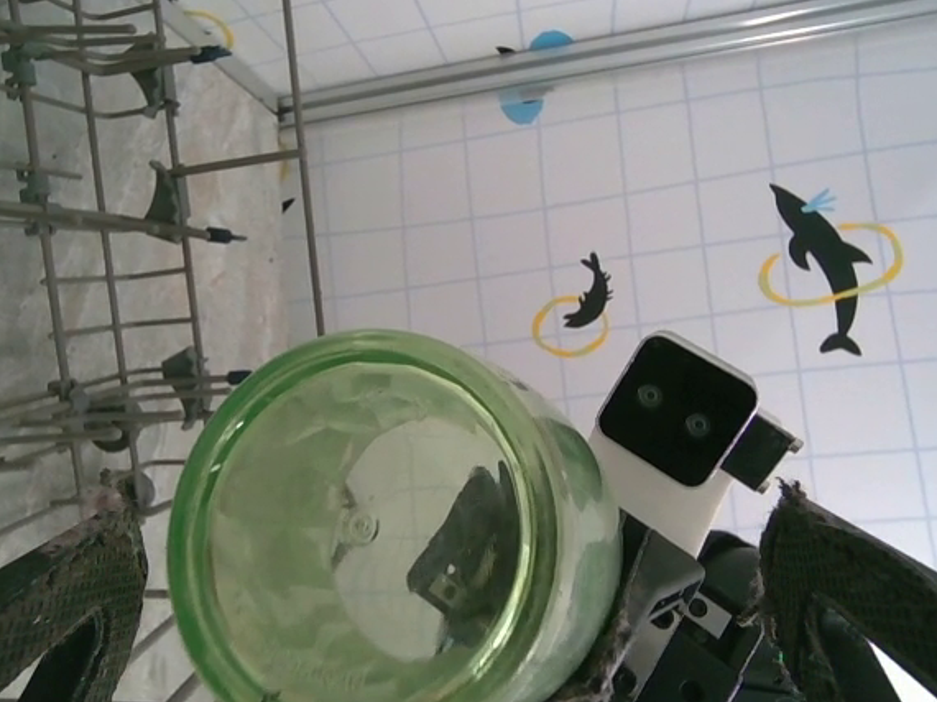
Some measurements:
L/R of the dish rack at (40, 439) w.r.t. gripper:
Left
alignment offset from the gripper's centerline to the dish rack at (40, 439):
22 centimetres to the left and 15 centimetres down
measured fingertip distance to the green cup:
1 centimetre
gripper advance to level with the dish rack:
20 centimetres
